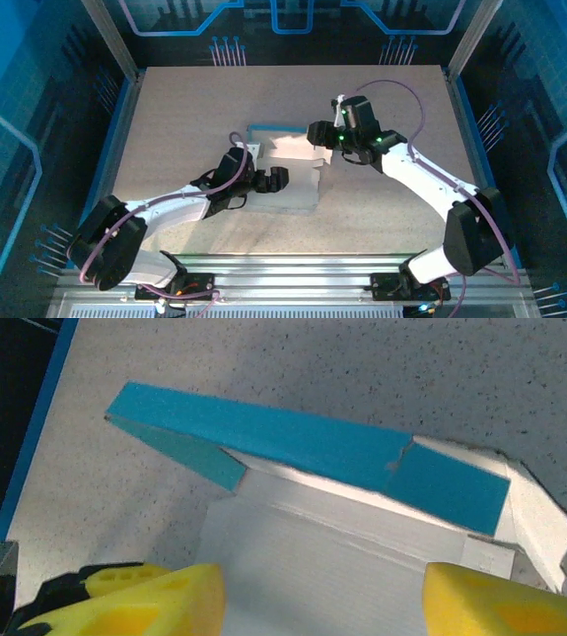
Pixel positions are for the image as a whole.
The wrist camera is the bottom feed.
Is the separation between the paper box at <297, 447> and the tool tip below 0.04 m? No.
